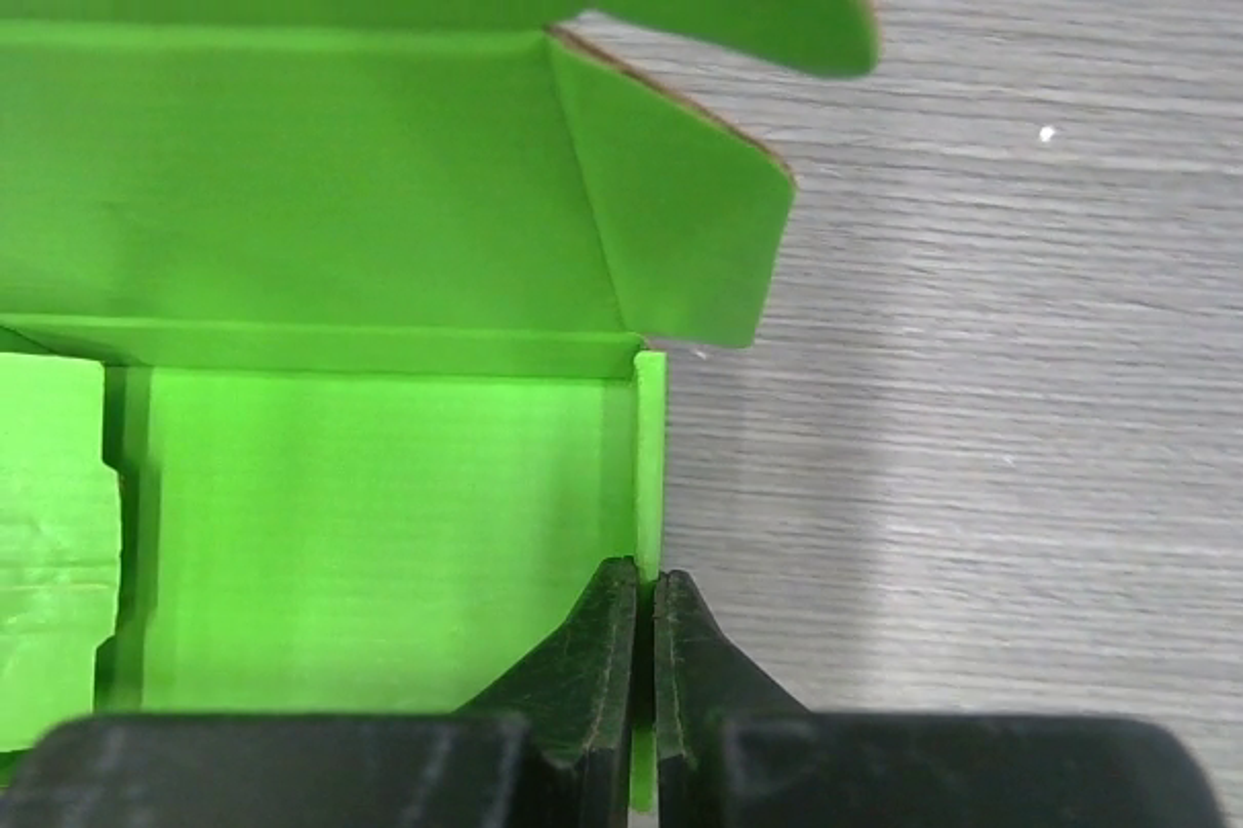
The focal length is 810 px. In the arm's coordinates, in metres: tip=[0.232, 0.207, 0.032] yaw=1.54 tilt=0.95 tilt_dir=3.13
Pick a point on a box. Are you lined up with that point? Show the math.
Box: pixel (366, 251)
Going straight down, the gripper lands at: (644, 587)
Error right in the picture ≈ -0.039 m
Error up in the picture ≈ 0.049 m
Picture right, in the arm's axes = (cos(yaw), sin(yaw)) = (cos(1.54), sin(1.54)) = (0.031, 1.000)
Picture up, in the arm's axes = (-sin(yaw), cos(yaw)) = (-1.000, 0.031)
Move = error right × picture right + error up × picture up = -0.039 × (0.031, 1.000) + 0.049 × (-1.000, 0.031) = (-0.050, -0.037) m
Target = tip + move = (0.232, 0.207) + (-0.050, -0.037) = (0.182, 0.170) m
Distance to move = √((-0.050)² + (-0.037)²) = 0.062 m
Lined up (within 0.02 m)? 0.062 ≥ 0.02, so no
